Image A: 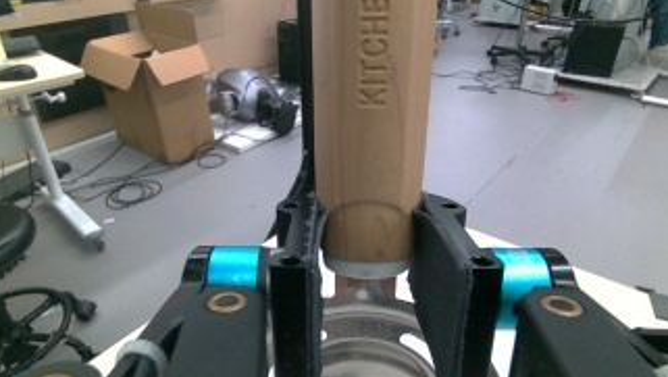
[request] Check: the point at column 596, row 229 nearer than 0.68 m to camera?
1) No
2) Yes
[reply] 1
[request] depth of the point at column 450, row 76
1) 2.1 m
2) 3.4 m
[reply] 2
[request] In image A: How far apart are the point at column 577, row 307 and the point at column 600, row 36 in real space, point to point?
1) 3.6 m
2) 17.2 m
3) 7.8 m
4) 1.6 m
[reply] 1
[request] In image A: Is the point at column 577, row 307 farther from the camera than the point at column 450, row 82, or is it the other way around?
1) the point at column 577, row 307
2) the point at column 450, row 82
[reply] 2
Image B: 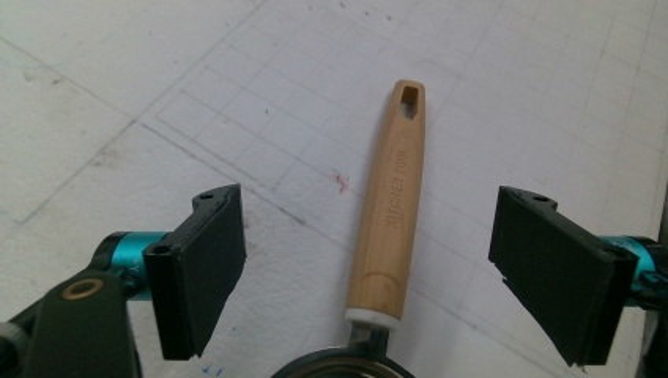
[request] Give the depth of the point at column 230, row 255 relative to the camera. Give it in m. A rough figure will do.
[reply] 0.1 m
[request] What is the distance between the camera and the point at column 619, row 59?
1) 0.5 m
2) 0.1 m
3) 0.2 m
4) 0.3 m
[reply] 3
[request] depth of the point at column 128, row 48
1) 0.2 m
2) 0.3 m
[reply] 1
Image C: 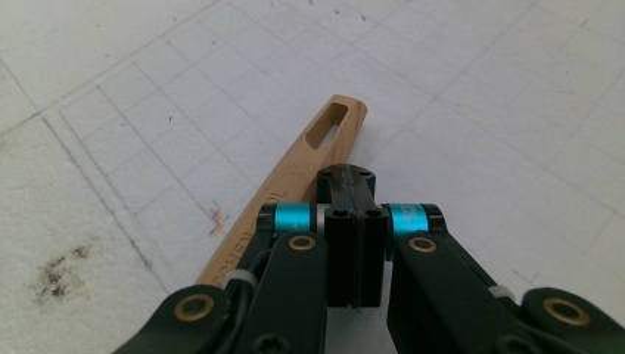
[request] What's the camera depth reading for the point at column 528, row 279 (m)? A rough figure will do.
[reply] 0.1 m
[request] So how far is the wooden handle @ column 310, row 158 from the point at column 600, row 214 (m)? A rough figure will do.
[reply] 0.1 m
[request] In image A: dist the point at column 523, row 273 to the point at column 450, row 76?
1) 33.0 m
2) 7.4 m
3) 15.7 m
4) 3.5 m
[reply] 4
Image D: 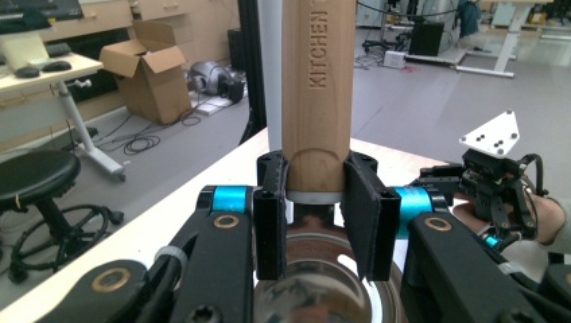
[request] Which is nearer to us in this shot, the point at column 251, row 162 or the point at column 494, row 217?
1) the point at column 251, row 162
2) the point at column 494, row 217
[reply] 2
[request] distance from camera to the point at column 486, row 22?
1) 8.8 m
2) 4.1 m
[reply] 2
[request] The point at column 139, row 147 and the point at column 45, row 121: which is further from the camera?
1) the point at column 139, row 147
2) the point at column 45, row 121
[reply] 1
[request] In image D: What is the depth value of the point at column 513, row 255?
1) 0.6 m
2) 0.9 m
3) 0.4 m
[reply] 3
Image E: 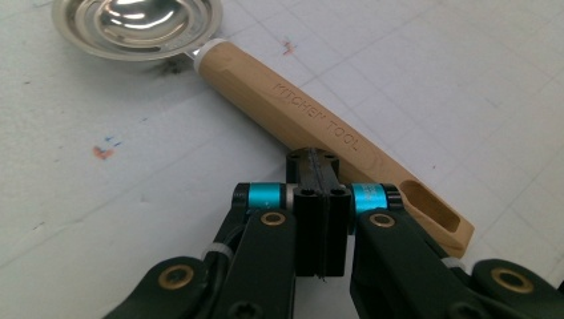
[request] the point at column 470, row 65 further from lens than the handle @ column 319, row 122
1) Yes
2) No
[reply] 1
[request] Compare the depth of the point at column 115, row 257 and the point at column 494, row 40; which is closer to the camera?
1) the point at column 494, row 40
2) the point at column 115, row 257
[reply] 2
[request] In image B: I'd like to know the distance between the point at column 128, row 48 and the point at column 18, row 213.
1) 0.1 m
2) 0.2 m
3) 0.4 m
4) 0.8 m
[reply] 1
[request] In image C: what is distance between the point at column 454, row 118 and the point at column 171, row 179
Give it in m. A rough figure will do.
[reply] 0.1 m
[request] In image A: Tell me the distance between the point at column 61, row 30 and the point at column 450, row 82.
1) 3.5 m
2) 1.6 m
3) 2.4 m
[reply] 3
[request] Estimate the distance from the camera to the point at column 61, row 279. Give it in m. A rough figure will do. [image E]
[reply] 0.1 m
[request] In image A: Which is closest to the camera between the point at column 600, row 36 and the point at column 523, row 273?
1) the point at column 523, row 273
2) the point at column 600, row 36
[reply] 1
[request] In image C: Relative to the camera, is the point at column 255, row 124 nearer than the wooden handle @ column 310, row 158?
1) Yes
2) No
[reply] 2
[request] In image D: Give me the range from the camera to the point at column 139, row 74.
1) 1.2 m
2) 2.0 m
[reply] 2
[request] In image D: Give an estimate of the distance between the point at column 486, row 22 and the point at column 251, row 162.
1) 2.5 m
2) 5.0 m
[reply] 2
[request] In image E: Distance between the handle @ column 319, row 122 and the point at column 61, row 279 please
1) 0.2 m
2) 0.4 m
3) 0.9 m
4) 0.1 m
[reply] 4
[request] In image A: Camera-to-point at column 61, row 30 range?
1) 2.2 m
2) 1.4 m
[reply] 1
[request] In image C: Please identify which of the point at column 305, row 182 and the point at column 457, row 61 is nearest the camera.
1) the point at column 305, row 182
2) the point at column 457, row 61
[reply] 1
